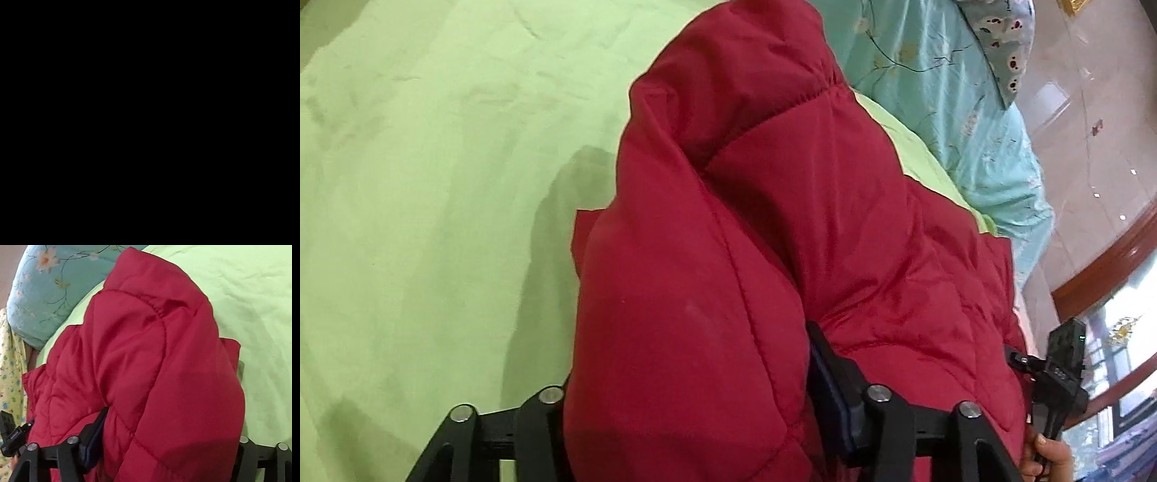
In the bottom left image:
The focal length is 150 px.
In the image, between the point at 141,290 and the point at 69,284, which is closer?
the point at 141,290

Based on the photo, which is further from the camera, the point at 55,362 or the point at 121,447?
the point at 55,362

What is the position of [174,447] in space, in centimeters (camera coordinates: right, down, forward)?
(1.3, 3.8, 6.1)

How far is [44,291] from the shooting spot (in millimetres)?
447

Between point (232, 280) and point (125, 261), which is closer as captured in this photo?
point (125, 261)

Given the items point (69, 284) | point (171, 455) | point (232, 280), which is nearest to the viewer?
point (171, 455)

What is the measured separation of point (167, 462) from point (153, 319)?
0.08 m

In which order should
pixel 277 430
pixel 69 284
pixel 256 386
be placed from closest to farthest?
pixel 277 430 < pixel 256 386 < pixel 69 284

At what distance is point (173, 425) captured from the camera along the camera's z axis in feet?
0.21

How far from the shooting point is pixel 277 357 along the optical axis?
101 mm

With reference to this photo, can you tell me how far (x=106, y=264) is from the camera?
401 millimetres

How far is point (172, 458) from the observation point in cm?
6.0

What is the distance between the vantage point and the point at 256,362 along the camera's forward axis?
0.12m

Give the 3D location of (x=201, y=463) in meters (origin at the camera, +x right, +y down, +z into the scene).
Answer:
(0.024, 0.044, 0.054)

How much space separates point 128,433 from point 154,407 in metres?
0.02

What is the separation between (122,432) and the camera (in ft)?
0.26

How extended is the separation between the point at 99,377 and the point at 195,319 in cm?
7.4

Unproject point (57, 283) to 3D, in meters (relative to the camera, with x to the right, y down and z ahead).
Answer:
(-0.326, -0.290, 0.430)

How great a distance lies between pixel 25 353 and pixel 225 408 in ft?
3.12

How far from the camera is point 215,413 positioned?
0.209ft

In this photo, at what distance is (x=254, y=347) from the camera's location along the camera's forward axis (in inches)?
4.79

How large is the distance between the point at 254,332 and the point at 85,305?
508mm

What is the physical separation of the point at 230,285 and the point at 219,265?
0.06 metres
